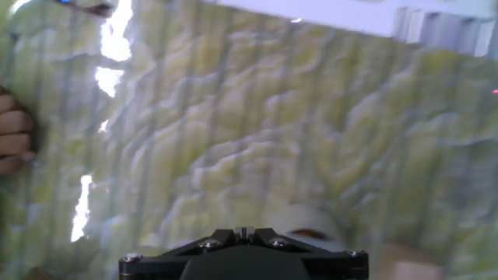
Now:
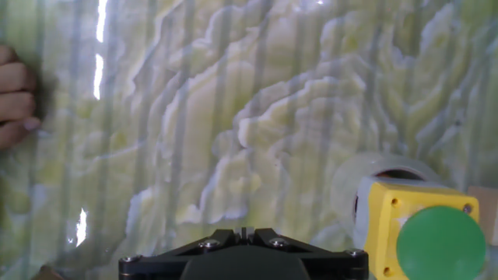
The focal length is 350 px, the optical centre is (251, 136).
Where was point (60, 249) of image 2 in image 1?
[47, 255]
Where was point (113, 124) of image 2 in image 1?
[93, 162]
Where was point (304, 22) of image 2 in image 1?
[251, 95]
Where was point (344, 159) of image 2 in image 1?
[278, 209]
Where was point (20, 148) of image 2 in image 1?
[19, 173]
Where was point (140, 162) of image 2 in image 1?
[112, 194]
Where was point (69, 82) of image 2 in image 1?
[59, 125]
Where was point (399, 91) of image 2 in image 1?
[328, 158]
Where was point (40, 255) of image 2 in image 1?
[31, 258]
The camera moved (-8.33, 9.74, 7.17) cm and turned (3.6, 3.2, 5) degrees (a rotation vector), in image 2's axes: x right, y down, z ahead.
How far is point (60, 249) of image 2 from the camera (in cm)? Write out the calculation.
Match in image 1: (47, 255)
Lens distortion: small
Without the rotation = (47, 255) rotated by (-3.6, -3.2, -5) degrees = (27, 304)
Shift in y = 304 − 249 = 55 px
Pixels from centre = 304 − 136 = 168 px
Depth = (focal length × move down − pixels from centre × move ahead) / shift = (350 × 9.74 − 168 × 7.17) / 55 = (3409 − 1204.56) / 55 = 2204.44 / 55 = 40.1 cm
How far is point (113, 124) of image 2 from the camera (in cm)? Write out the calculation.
Match in image 1: (93, 162)
Lens distortion: small
Without the rotation = (93, 162) rotated by (-3.6, -3.2, -5) degrees = (71, 200)
Shift in y = 200 − 124 = 76 px
Pixels from centre = 200 − 136 = 64 px
Depth = (focal length × move down − pixels from centre × move ahead) / shift = (350 × 9.74 − 64 × 7.17) / 76 = (3409 − 458.88) / 76 = 2950.12 / 76 = 38.8 cm
